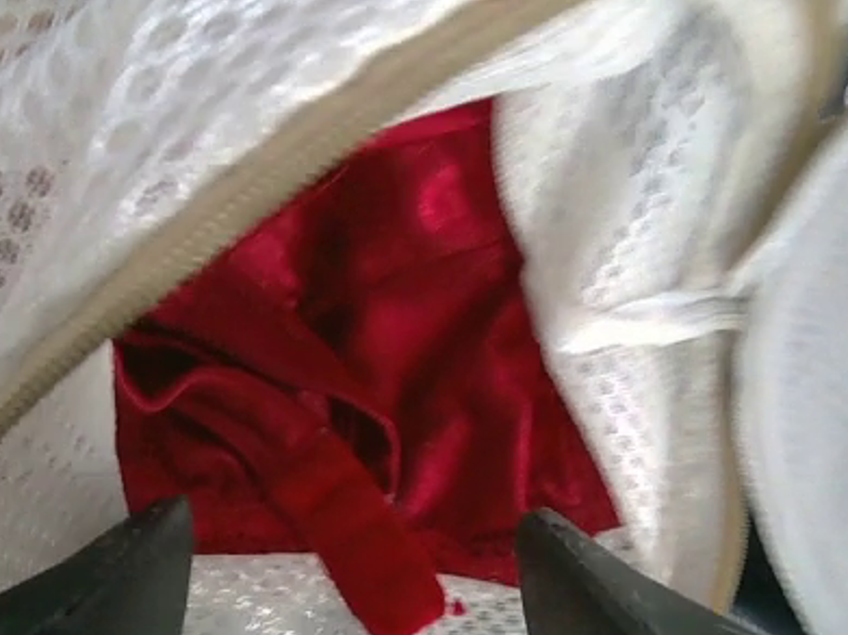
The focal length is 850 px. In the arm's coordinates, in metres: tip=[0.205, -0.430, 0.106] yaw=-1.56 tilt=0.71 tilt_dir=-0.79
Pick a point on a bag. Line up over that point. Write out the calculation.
Bag: pixel (94, 83)
Spot straight below the gripper: (253, 436)
Offset right in the picture ≈ -0.038 m
Offset up in the picture ≈ 0.072 m
Picture right, in the arm's axes = (cos(yaw), sin(yaw)) = (cos(-1.56), sin(-1.56)) = (0.011, -1.000)
Picture up, in the arm's axes = (-sin(yaw), cos(yaw)) = (1.000, 0.011)
Move = offset right × picture right + offset up × picture up = -0.038 × (0.011, -1.000) + 0.072 × (1.000, 0.011) = (0.072, 0.039) m
New position = tip + move = (0.205, -0.430) + (0.072, 0.039) = (0.277, -0.391) m
Length of the move = √(0.072² + 0.039²) = 0.082 m
Lined up already (within 0.02 m)? 0.082 ≥ 0.02, so no
